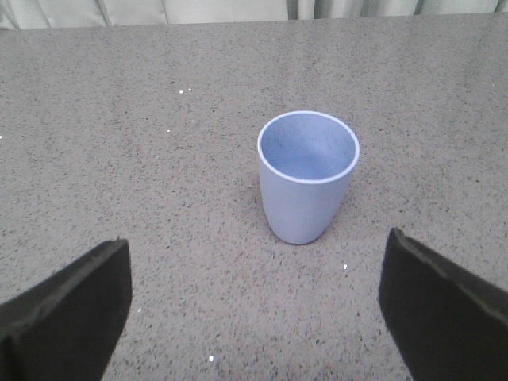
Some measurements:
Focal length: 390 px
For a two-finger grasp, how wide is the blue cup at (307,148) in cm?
6.9 cm

